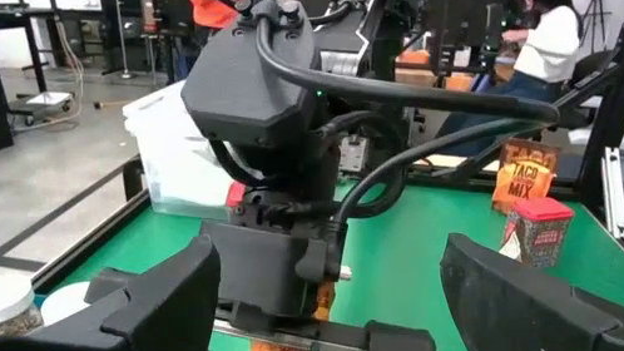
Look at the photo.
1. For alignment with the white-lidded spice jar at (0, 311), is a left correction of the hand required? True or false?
true
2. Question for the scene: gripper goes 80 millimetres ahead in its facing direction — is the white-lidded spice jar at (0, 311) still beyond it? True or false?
true
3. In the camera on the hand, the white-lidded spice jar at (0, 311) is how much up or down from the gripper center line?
down 136 millimetres
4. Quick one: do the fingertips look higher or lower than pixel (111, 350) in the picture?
higher
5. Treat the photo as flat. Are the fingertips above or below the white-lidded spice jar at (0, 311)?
above
